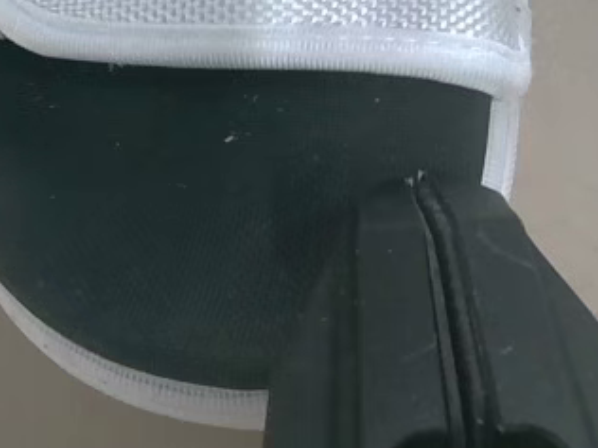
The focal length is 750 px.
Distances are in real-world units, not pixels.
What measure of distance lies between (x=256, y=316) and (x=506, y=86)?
0.147 feet

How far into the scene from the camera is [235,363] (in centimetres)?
10.0

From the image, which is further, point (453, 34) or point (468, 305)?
point (453, 34)

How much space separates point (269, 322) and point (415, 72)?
3.7cm

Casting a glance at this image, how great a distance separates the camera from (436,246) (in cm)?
7.0

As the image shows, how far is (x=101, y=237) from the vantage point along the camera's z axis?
0.106 metres

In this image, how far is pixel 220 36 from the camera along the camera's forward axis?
9.6 centimetres

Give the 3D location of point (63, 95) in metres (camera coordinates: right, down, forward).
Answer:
(-0.035, -0.020, 0.114)

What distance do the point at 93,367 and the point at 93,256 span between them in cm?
1.5

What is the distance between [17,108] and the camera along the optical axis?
11.5 cm

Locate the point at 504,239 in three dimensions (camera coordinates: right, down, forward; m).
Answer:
(0.020, 0.001, 0.072)

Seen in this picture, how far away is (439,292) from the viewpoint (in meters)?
0.066

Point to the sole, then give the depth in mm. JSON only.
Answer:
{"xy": [125, 212], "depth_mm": 106}

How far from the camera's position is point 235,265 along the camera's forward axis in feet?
0.331

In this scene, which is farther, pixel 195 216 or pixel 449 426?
pixel 195 216

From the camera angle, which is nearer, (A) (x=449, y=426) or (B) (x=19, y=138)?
(A) (x=449, y=426)

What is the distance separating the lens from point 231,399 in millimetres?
101
